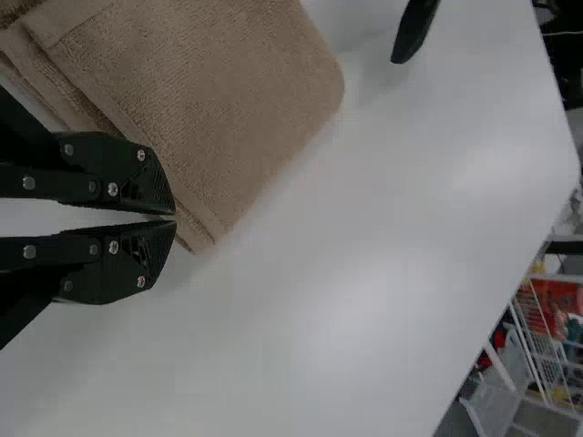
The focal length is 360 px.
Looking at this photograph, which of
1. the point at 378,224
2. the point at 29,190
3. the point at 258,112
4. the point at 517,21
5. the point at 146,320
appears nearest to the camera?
the point at 29,190

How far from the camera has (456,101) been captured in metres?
0.47

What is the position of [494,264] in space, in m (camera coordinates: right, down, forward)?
(0.274, 0.067, 0.492)

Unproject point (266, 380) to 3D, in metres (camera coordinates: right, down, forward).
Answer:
(-0.024, 0.133, 0.290)

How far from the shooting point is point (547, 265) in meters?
2.33

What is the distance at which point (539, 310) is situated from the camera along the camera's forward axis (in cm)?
134.4

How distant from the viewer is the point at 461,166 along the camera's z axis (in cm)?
46.3

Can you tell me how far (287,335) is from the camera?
0.30 m

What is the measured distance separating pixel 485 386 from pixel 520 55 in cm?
173.3

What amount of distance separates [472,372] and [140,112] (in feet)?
6.56

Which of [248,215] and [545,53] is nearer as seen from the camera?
[248,215]

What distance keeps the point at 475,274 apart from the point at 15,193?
48.6cm

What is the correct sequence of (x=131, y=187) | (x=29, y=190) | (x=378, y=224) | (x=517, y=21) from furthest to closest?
(x=517, y=21)
(x=378, y=224)
(x=131, y=187)
(x=29, y=190)

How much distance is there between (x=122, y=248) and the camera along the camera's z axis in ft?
0.47

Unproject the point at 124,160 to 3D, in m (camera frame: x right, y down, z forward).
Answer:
(-0.070, -0.023, 0.145)

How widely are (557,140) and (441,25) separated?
0.35m

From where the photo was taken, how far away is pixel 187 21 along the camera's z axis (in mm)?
248

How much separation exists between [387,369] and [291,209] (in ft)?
0.65

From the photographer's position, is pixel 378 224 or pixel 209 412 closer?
pixel 209 412

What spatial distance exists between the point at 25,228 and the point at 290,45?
23.2 centimetres

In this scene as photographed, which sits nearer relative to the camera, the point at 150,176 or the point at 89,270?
the point at 89,270

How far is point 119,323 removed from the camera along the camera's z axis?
23.3cm

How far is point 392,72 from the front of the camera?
1.308ft
